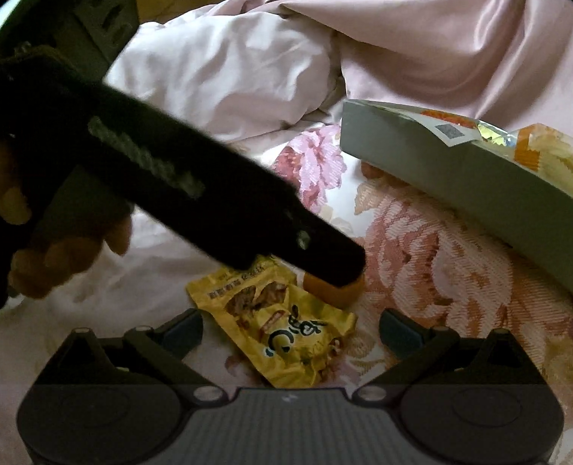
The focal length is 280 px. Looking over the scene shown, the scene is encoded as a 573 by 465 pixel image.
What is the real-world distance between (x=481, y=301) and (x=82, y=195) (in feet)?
0.642

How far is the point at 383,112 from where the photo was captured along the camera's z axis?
0.462 feet

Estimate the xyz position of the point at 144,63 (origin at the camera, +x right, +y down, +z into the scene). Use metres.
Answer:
(-0.146, -0.176, 0.222)

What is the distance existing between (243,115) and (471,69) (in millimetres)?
295

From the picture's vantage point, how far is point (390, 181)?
0.599 ft

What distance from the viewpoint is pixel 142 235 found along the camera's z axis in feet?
0.690

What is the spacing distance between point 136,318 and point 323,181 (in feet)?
0.590

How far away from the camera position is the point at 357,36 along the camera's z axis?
26.5 cm

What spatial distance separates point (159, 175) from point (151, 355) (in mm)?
50

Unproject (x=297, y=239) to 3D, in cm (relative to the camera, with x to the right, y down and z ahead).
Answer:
(0.3, 0.2, 8.5)

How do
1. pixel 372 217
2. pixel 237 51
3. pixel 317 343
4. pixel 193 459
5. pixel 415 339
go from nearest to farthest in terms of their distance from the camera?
pixel 193 459 < pixel 415 339 < pixel 317 343 < pixel 372 217 < pixel 237 51

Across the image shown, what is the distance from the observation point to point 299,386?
0.110 meters

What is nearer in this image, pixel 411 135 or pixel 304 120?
pixel 411 135

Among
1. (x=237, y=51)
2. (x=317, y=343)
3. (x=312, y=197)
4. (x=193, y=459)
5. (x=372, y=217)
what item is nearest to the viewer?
(x=193, y=459)

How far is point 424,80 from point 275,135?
0.707 ft

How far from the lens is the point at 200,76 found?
0.825 feet

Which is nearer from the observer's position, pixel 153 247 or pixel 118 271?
pixel 118 271

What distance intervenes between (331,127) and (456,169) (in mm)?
166

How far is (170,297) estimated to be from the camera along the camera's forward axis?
6.21 inches

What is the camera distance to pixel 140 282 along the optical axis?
0.163 m

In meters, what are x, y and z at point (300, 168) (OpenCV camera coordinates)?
(0.013, -0.058, 0.249)

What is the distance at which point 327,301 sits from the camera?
0.492ft

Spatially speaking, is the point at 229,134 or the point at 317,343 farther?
the point at 229,134
